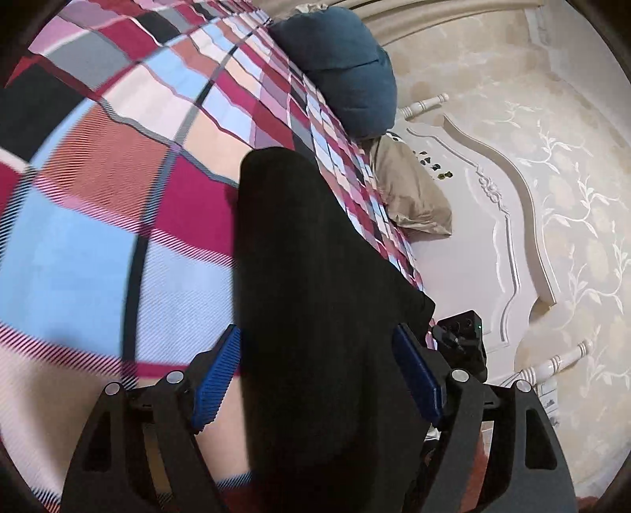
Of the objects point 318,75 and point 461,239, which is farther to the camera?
point 461,239

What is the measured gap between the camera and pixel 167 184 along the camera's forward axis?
0.108 meters

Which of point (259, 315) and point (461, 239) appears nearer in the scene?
point (259, 315)

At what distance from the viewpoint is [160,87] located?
112 millimetres

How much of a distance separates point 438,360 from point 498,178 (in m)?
1.118

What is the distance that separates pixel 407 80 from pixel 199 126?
1614 mm

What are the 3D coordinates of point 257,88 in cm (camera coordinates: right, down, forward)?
(-8.1, -24.0, 25.9)

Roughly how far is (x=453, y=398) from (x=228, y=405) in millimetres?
100

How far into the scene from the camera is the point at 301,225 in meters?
0.132

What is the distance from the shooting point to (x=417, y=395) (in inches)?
3.05

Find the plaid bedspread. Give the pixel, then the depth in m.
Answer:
(118, 221), 0.079 m

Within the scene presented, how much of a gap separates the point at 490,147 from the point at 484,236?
46.0 centimetres

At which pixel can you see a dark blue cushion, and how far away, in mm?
[347, 67], 529 mm

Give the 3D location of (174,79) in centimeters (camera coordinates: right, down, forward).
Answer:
(-11.5, -14.9, 12.5)

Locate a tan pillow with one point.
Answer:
(410, 197)

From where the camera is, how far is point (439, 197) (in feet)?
2.663

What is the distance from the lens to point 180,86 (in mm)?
131

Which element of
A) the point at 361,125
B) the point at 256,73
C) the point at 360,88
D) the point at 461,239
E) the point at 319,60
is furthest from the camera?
the point at 461,239

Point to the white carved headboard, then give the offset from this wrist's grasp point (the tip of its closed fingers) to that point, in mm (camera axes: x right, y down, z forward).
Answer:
[489, 245], offset (671, -111, 631)

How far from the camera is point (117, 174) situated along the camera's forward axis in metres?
0.081

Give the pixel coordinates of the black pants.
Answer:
(316, 300)

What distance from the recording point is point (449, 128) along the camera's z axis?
0.989 meters
